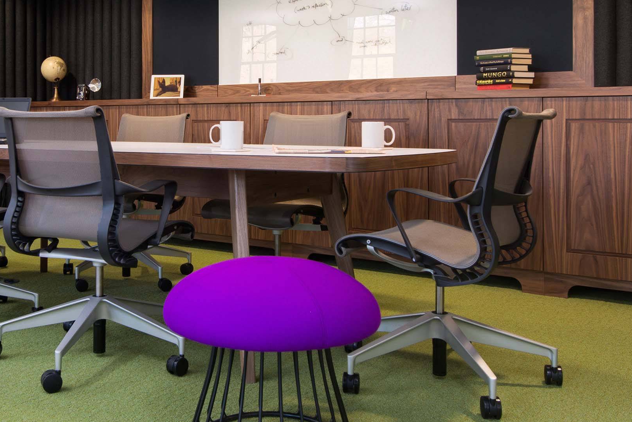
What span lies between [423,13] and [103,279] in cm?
274

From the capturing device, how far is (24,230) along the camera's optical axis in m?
2.69

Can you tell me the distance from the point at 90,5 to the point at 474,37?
3482mm

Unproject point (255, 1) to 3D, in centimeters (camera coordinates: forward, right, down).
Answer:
(551, -47, -162)

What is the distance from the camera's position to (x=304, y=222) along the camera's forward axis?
14.5ft

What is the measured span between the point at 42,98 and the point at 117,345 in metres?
4.24

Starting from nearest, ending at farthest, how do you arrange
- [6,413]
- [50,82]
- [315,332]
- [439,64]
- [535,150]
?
[315,332] < [6,413] < [535,150] < [439,64] < [50,82]

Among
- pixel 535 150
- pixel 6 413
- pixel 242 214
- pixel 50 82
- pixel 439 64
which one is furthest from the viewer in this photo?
pixel 50 82

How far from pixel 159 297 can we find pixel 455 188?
1.67 m

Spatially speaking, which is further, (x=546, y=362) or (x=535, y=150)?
(x=535, y=150)

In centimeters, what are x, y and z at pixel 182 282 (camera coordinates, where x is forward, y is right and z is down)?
(204, -38, 20)

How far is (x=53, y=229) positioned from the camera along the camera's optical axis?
262cm

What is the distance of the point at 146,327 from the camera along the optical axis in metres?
2.75

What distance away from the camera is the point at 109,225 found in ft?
8.30

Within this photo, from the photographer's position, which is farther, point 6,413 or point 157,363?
point 157,363

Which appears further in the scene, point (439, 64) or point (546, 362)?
point (439, 64)

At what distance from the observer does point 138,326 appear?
2.78 m

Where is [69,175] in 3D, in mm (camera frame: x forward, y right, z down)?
(2566, -898, -126)

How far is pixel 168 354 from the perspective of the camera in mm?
2890

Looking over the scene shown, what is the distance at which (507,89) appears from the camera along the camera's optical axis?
4.29m

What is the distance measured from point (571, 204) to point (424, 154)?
60.0 inches

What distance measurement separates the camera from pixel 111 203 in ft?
8.28

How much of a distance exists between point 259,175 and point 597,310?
192cm
